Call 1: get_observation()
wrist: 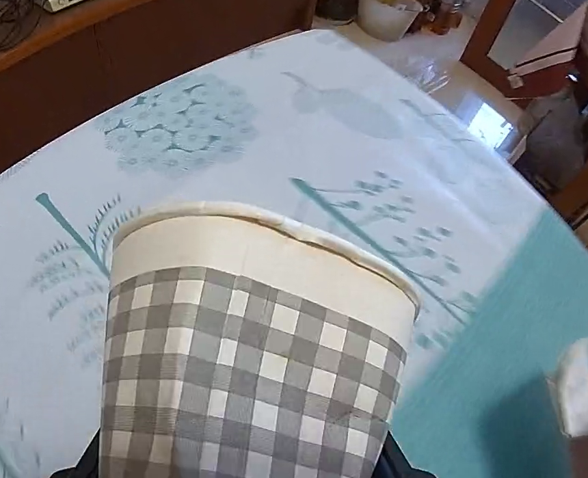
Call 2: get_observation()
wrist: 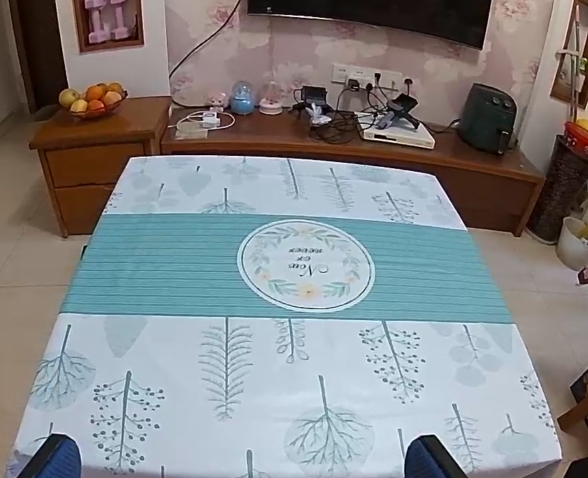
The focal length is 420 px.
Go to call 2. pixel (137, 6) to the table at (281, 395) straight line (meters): 1.690
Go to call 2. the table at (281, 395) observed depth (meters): 0.443
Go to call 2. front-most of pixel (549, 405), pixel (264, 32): pixel (549, 405)
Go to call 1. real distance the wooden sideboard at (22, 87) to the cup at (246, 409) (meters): 1.025
